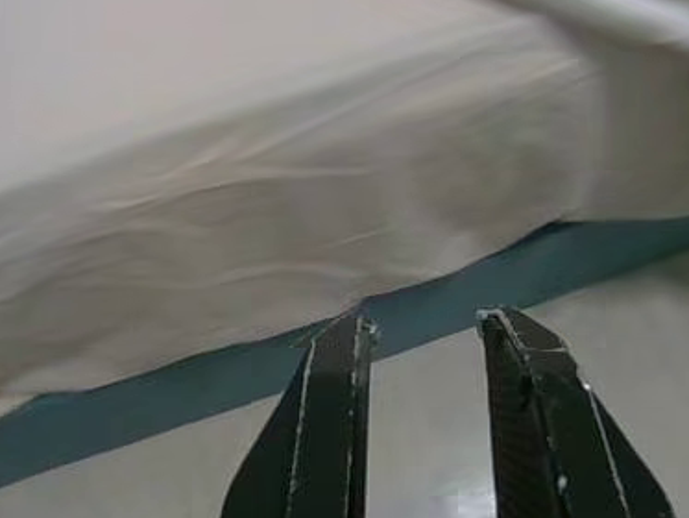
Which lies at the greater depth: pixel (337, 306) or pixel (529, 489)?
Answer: pixel (337, 306)
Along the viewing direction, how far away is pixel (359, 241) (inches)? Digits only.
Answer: 21.0
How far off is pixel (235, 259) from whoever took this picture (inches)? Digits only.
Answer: 20.1
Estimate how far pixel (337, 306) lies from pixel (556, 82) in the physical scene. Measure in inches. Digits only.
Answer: 9.9
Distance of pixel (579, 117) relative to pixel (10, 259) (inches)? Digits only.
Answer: 14.3
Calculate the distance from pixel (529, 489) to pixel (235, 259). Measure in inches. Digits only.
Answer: 17.3
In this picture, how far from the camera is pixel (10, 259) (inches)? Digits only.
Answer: 18.1
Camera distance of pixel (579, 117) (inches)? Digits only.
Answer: 19.1
